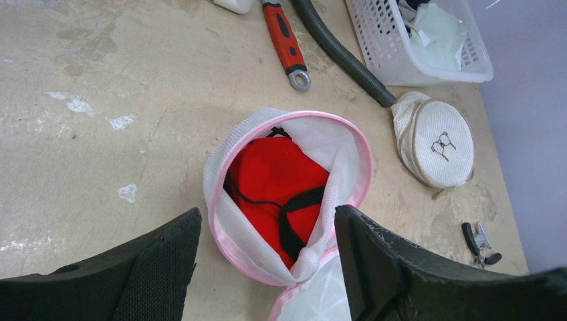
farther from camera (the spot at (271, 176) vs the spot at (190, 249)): The spot at (271, 176)
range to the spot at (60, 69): 259 mm
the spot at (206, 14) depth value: 359 mm
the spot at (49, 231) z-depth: 226 mm
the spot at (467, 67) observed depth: 546 mm
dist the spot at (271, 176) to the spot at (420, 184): 334 mm
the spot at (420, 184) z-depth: 493 mm
